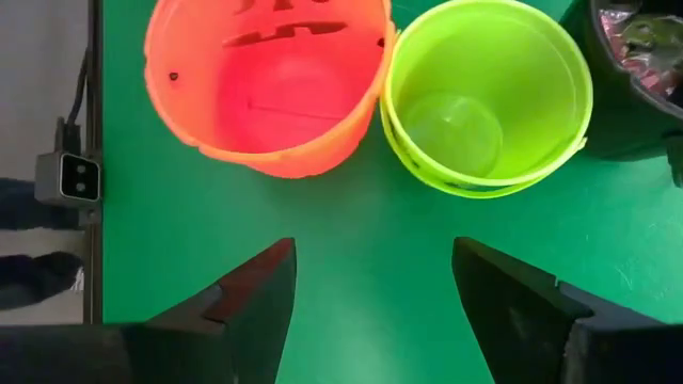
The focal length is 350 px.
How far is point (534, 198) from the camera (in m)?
0.35
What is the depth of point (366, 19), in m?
0.28
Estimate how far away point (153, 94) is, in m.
0.23
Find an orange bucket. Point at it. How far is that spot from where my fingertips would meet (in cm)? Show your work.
Where the fingertips would meet: at (380, 252), depth ≈ 10.9 cm
Orange bucket: at (268, 79), depth ≈ 37.0 cm
Forward = object depth − fingertip depth = 37.0 − 10.9 = 26.1 cm
Right of the fingertips ≈ -9.5 cm
Down from the fingertips ≈ -14.0 cm
Straight-line distance = √(forward² + right² + down²) = √(26.1² + (-9.5)² + (-14.0)²) = 31.1 cm
